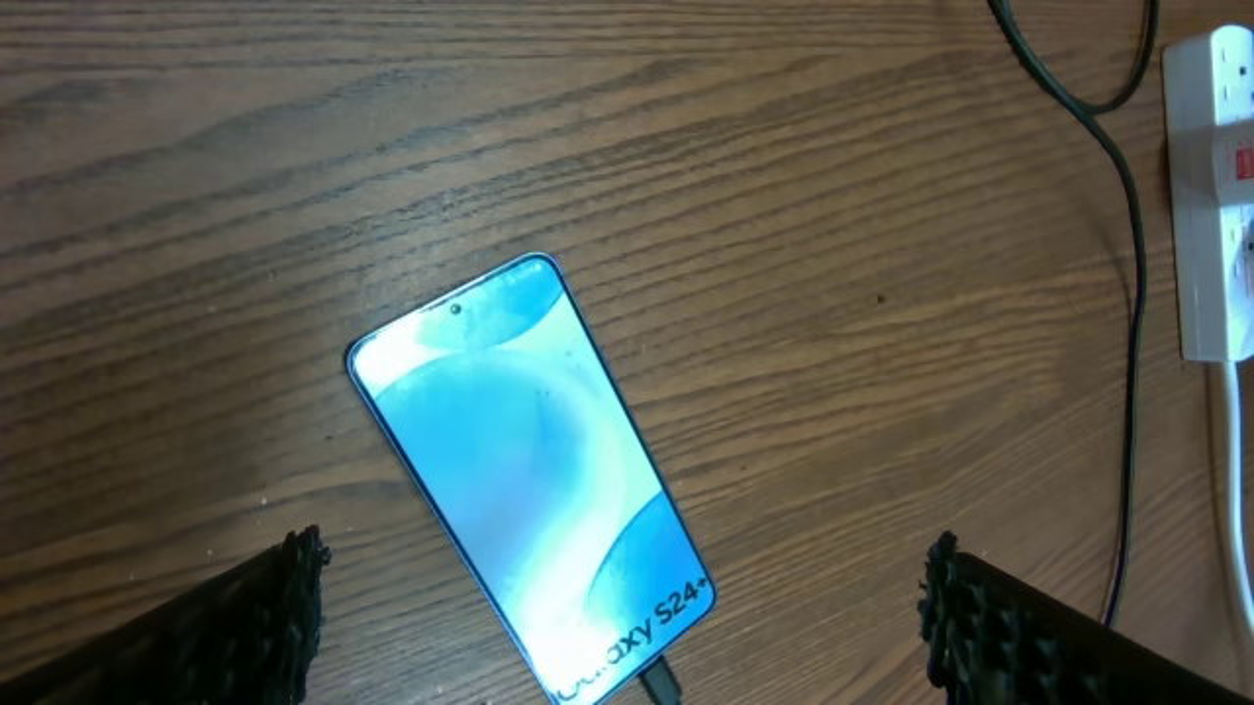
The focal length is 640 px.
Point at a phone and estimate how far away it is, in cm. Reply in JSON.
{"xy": [481, 373], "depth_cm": 21.0}
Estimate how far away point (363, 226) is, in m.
0.20
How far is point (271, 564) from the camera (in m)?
0.09
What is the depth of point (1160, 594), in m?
0.43
